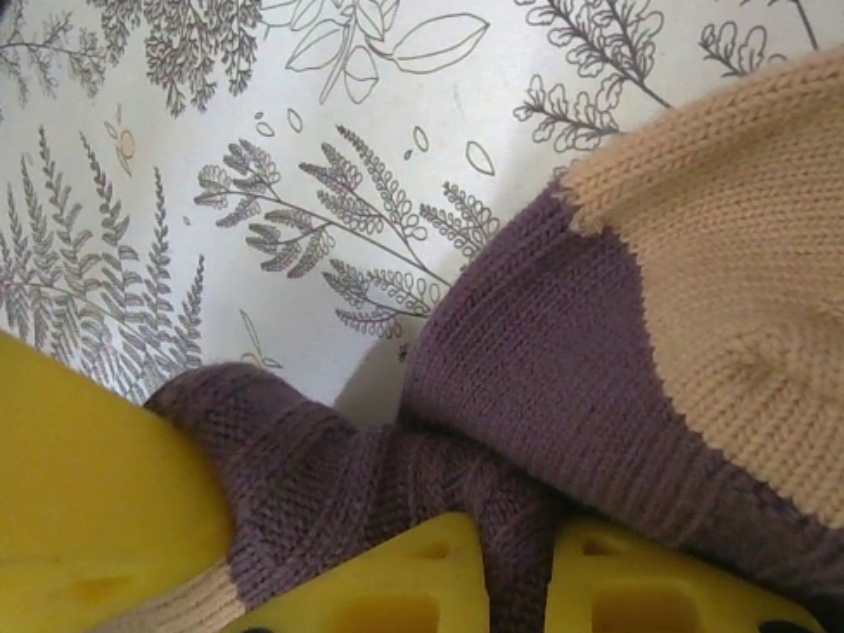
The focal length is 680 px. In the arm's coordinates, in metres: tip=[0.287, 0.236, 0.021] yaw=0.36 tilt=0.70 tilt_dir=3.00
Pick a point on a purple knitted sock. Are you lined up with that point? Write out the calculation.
Purple knitted sock: at (780, 326)
Going straight down, the gripper lands at: (572, 509)
Offset right in the picture ≈ 0.035 m
Offset up in the picture ≈ 0.035 m
Picture right, in the arm's axes = (cos(yaw), sin(yaw)) = (cos(0.36), sin(0.36)) = (0.936, 0.352)
Picture up, in the arm's axes = (-sin(yaw), cos(yaw)) = (-0.352, 0.936)
Move = offset right × picture right + offset up × picture up = 0.035 × (0.936, 0.352) + 0.035 × (-0.352, 0.936) = (0.020, 0.045) m
Target = tip + move = (0.287, 0.236) + (0.020, 0.045) = (0.307, 0.281) m
Distance to move = √(0.020² + 0.045²) = 0.049 m
Lined up (within 0.02 m)? 0.049 ≥ 0.02, so no
